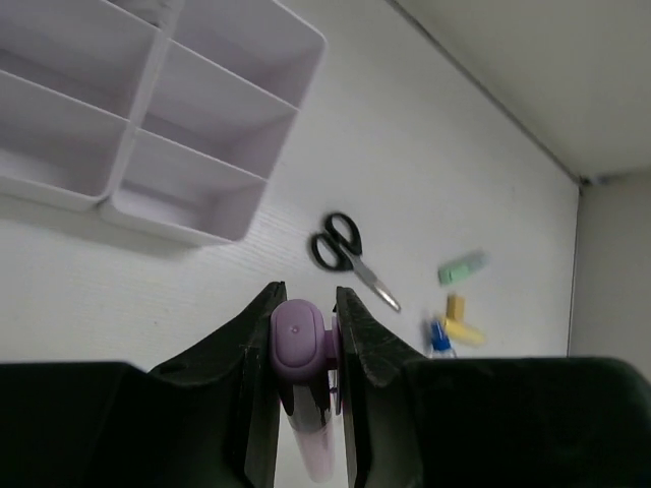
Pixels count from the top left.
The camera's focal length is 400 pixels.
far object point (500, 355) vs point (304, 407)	point (500, 355)
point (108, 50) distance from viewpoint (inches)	9.7
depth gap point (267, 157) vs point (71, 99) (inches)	3.3
